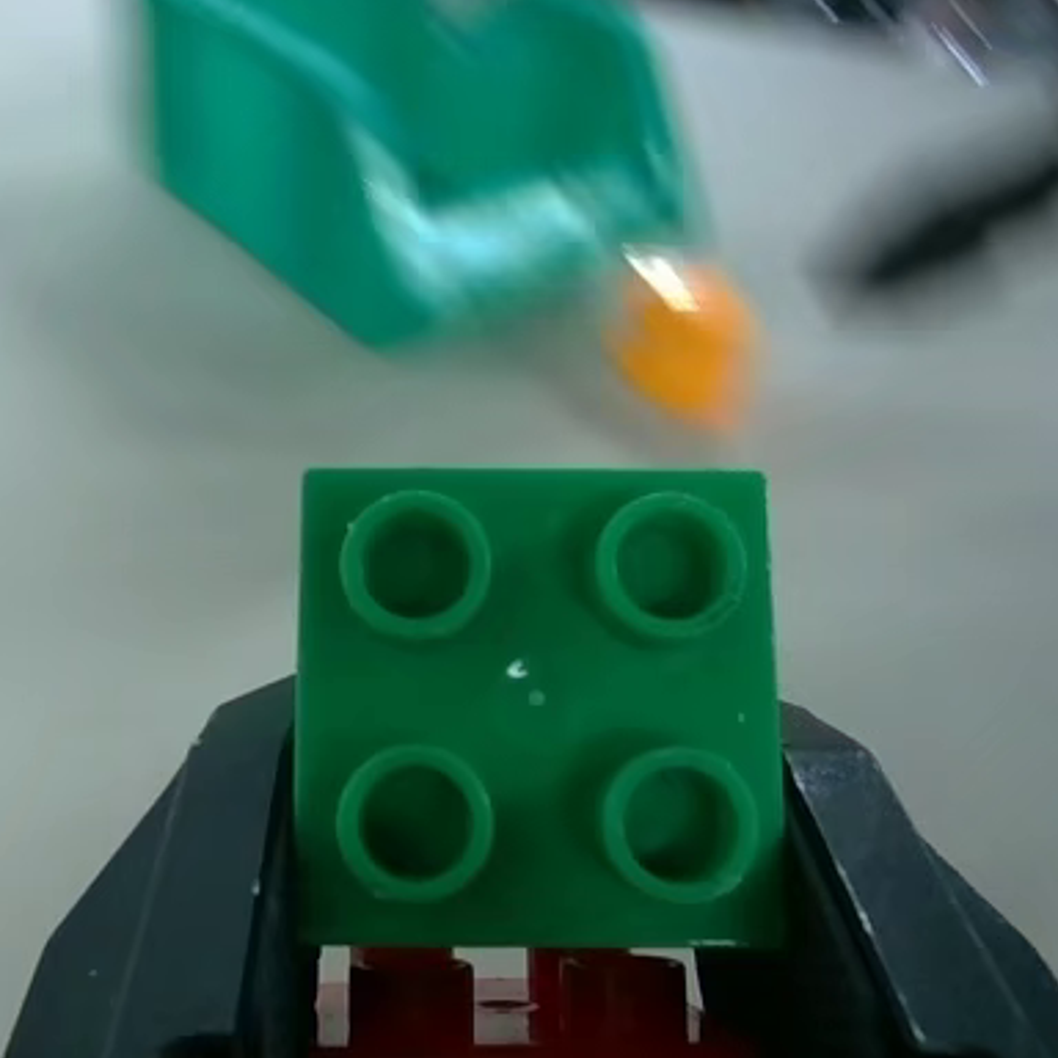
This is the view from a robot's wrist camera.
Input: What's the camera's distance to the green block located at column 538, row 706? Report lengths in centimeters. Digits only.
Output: 7.3
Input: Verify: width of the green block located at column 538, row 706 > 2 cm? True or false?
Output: true
